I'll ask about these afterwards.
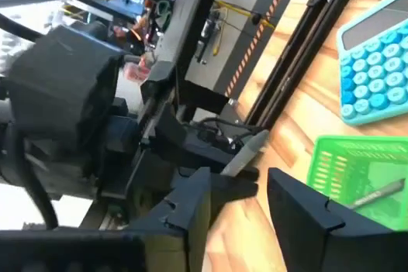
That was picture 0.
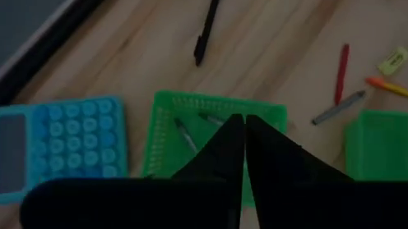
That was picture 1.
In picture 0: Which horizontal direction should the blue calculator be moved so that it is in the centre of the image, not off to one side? left
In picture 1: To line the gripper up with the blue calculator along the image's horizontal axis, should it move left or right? left
